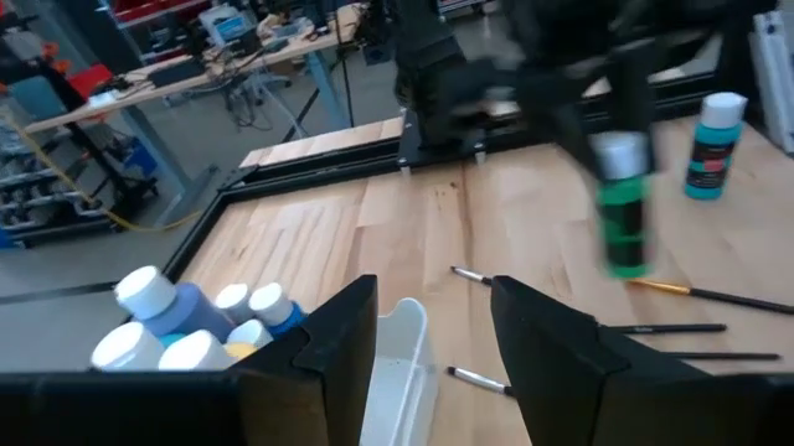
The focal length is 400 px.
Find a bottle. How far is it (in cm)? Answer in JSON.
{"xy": [717, 131], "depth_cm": 35.1}
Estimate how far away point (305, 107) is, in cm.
333.5
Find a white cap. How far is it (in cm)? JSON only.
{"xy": [144, 289], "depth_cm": 24.4}
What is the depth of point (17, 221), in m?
2.652
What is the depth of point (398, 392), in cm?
32.3
